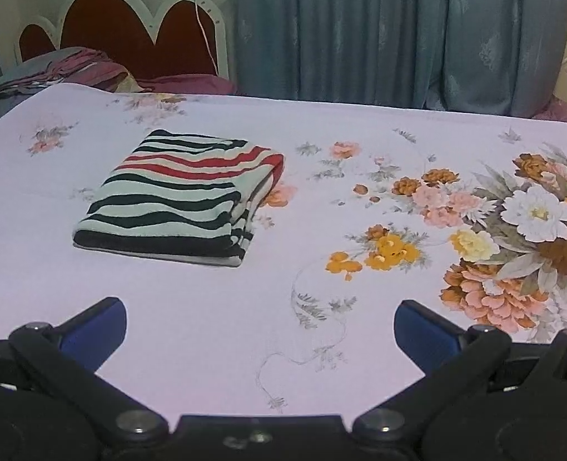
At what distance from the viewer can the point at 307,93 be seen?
1.778 meters

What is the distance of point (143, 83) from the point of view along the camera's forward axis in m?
1.882

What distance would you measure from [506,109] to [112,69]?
1749 mm

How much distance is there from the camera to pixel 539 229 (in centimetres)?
48.1

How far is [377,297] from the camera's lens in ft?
1.327

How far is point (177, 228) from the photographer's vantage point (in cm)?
46.0

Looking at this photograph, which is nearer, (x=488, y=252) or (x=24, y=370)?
(x=24, y=370)

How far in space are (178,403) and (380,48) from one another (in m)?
1.649

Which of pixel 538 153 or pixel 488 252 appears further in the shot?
pixel 538 153

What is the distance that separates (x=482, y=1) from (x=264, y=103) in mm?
1193

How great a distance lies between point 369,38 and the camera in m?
1.601

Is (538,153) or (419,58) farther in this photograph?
(419,58)

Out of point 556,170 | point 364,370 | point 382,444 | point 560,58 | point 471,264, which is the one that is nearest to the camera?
point 382,444

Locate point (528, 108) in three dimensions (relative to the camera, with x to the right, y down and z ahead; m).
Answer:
(1.087, -0.521, 1.533)

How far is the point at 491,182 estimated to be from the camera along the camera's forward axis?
0.583 meters

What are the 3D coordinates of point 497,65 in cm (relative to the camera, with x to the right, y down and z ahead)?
(92.0, -68.4, 148.9)

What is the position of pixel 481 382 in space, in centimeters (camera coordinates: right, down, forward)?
(3.9, 3.0, 7.1)

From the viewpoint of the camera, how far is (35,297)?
1.322 feet

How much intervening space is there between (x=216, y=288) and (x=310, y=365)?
5.25 inches

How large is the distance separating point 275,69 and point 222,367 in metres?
1.657

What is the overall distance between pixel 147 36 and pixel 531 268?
1983 mm

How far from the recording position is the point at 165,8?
5.699ft

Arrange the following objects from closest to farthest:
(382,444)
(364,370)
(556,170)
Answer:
1. (382,444)
2. (364,370)
3. (556,170)
